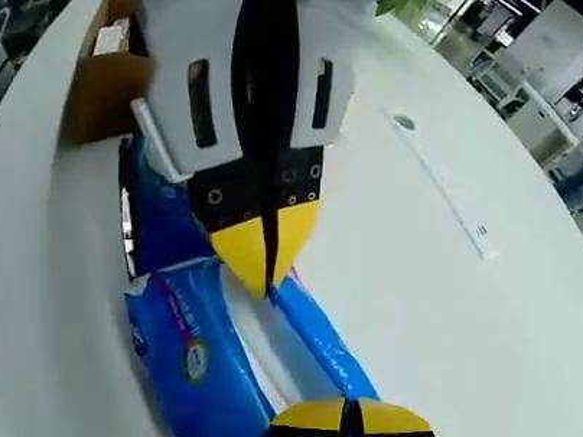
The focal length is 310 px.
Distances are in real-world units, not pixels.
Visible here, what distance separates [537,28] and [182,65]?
5927 mm

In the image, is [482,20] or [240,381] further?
[482,20]

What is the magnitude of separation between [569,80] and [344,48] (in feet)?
18.677

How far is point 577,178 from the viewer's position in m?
1.777

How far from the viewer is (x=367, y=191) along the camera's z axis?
318mm

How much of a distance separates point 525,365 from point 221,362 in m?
0.345

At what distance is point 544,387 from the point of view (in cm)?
23.4

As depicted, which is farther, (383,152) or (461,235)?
(383,152)

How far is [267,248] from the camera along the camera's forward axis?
0.406 feet

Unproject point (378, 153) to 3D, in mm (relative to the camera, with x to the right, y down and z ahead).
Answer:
(107, -84, 368)

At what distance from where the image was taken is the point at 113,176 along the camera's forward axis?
233 mm

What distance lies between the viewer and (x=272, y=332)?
13.1 centimetres

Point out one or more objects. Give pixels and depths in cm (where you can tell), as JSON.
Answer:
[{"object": "brown cardboard shoe box", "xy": [104, 101]}, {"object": "table", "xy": [482, 332], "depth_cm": 25.5}, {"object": "pack", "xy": [186, 346], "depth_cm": 12.0}, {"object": "long flush socket strip", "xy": [453, 195], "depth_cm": 37.8}]

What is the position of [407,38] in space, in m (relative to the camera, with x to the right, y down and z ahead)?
(0.368, -0.655, 0.886)

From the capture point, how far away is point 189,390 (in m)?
0.112

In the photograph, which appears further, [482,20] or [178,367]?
[482,20]

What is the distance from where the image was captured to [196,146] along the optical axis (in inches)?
3.34

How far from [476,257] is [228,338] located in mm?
322
